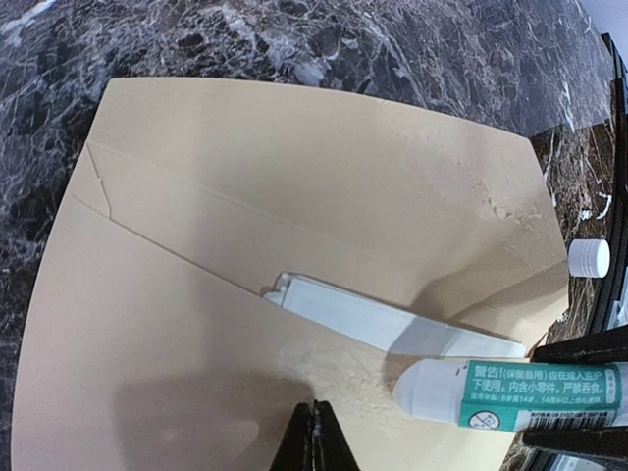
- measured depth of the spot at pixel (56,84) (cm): 7
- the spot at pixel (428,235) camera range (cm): 11
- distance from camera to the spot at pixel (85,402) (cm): 7
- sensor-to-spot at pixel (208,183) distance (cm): 9
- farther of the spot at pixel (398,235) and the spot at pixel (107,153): spot at pixel (398,235)
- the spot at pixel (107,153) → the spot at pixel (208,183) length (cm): 3
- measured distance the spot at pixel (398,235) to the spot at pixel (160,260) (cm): 7
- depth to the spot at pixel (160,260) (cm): 8
